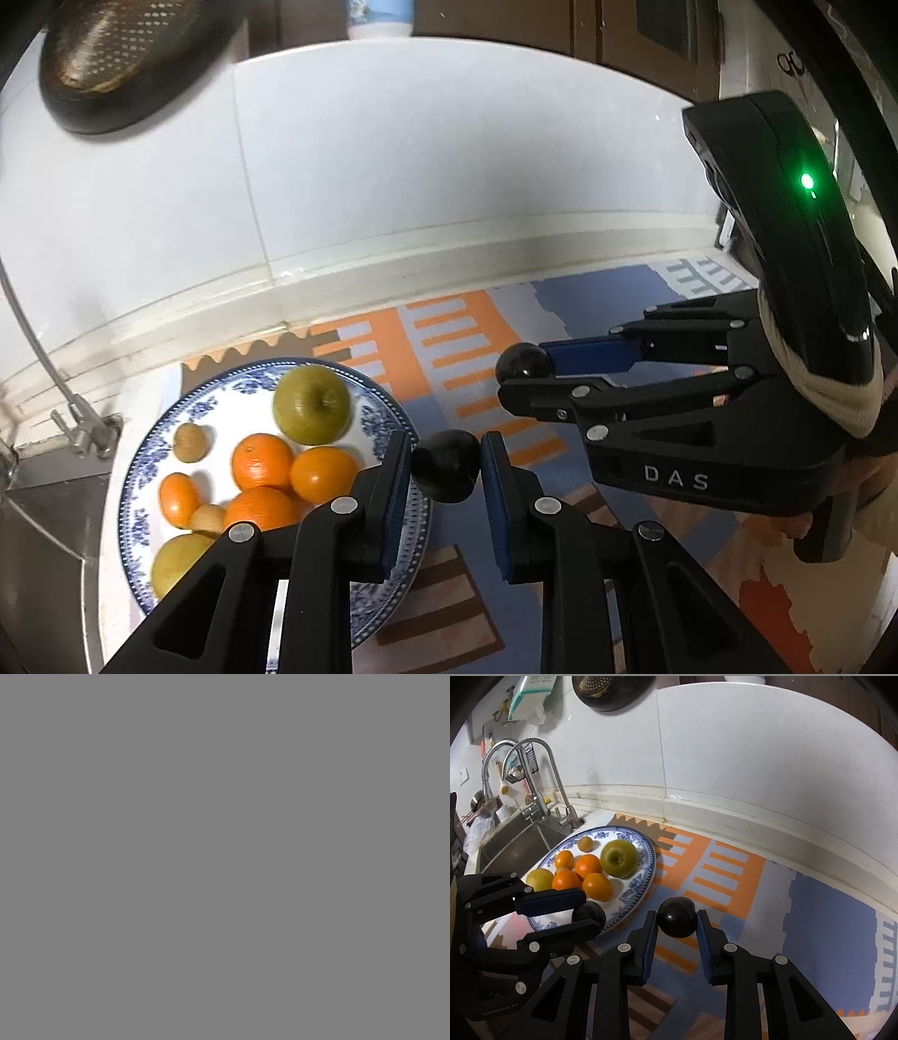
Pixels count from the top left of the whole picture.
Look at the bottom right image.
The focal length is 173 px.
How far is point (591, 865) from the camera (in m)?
0.202
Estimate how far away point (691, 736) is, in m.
0.196
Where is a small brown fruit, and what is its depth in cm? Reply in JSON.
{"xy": [586, 844], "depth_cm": 25.5}
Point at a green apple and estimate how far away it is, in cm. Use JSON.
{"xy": [618, 858], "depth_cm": 19.8}
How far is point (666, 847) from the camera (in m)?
0.260
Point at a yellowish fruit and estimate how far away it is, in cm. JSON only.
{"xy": [539, 879], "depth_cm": 17.5}
